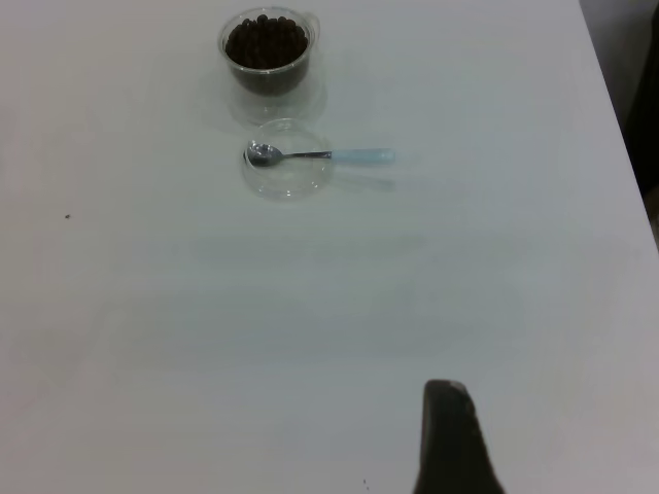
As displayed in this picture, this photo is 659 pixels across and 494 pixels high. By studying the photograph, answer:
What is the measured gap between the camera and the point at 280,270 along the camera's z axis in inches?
20.96

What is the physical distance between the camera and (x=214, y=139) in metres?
0.609

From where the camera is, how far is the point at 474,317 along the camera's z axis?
1.649 feet

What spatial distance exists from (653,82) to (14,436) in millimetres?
847

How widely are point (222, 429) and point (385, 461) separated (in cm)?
12.1

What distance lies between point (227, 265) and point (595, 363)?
304mm

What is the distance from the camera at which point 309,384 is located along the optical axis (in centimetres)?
48.1

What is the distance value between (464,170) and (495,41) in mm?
174

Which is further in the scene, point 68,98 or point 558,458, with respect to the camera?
point 68,98

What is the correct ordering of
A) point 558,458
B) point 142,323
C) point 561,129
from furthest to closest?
point 561,129 > point 142,323 > point 558,458

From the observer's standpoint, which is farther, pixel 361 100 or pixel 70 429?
pixel 361 100

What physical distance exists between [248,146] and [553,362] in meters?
0.331

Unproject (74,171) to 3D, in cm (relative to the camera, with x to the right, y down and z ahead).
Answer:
(-23.5, -7.7, 59.5)

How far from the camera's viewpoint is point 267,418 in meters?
0.469

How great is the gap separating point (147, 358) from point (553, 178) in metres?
0.384

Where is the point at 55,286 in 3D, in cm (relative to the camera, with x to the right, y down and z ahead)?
(-22.7, 2.9, 53.3)

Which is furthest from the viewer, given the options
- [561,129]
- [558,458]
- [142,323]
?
[561,129]

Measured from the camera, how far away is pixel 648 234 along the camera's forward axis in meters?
0.534

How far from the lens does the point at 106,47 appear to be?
0.681 metres

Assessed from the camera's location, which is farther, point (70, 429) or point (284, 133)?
point (284, 133)

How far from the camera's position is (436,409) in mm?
110

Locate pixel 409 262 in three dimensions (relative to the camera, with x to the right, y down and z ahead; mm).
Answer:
(72, 9, 530)

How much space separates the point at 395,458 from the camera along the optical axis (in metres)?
0.451
